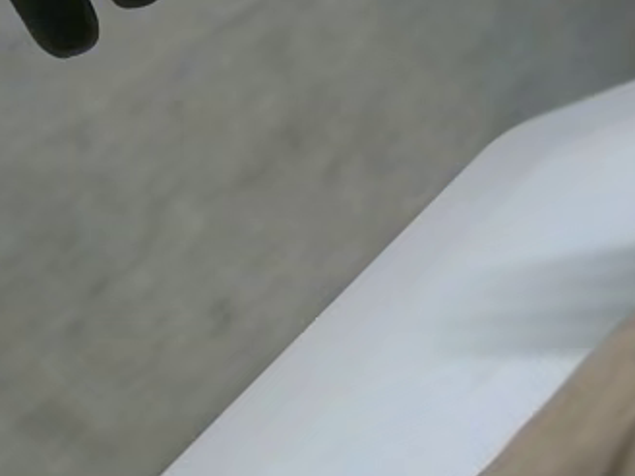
Prompt: What's the depth of the spot at x=103, y=295 in this frame in inches?
Response: 27.8

Prompt: What distance is there between the spot at x=103, y=295 and the spot at x=239, y=76 in inches?
Response: 10.5

Prompt: The spot at x=421, y=211 — depth in inches?
Response: 34.8

Prompt: What's the straight distance from the spot at x=60, y=418 over to the spot at x=548, y=80 in inches?
Response: 29.2

Prompt: Camera distance of the spot at x=345, y=413 in inches?
Response: 21.3

Prompt: Estimate the distance from the camera to the spot at x=239, y=76. [inches]
Response: 31.5

Prompt: whats closer to the camera the spot at x=60, y=418 or the spot at x=548, y=80
Response: spot at x=60, y=418

Prompt: Tell me the distance between the camera and the spot at x=411, y=380. [inches]
Response: 20.2

